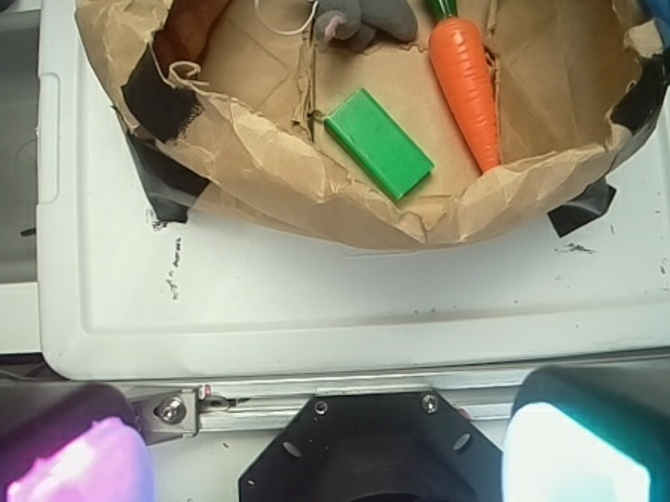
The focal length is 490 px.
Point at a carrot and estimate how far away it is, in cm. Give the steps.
Location: (468, 82)
Edges: (435, 77), (487, 59)
Size in the image = sqrt((487 - 435)**2 + (77 - 59)**2) = 55 px
Real size ~ 2.9 cm
Distance = focal length * real size / size in the image = 490 * 2.9 / 55 = 25.8 cm
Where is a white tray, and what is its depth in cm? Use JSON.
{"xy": [364, 302], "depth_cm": 28.8}
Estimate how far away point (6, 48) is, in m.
0.35
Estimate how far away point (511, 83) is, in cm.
28.7
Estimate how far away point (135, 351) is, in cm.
28.9
